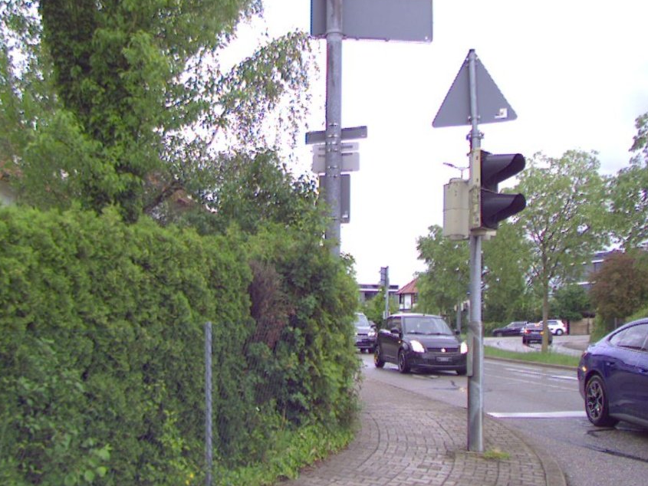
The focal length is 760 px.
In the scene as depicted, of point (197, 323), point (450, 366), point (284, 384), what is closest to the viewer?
point (197, 323)

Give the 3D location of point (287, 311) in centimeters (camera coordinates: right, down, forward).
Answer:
(-35, 61, 705)

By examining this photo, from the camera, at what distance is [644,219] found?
19.7m

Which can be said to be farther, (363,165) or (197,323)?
(363,165)

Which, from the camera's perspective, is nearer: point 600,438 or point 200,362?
point 200,362

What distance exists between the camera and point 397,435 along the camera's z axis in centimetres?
832

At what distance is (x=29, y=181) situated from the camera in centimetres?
801

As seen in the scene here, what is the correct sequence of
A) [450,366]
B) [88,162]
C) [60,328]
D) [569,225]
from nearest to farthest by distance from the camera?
[60,328], [88,162], [450,366], [569,225]

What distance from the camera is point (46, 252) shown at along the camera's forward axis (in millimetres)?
4678

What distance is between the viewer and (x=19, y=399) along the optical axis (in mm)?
4176

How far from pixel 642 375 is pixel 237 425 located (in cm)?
548

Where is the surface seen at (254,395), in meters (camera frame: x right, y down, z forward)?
(-0.64, 1.33, 6.79)

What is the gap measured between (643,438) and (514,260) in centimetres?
1808

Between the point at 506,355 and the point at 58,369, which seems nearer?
the point at 58,369

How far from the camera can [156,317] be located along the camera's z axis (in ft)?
18.1

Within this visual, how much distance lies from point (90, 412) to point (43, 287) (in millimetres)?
891

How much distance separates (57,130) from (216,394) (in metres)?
2.50

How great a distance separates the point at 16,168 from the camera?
7.94m

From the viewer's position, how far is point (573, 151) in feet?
85.6

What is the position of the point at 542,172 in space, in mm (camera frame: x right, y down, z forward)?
(6980, -2161, 26199)

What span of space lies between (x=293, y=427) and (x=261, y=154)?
707 cm

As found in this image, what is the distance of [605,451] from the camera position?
841 centimetres

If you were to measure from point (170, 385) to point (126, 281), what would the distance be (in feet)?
3.01
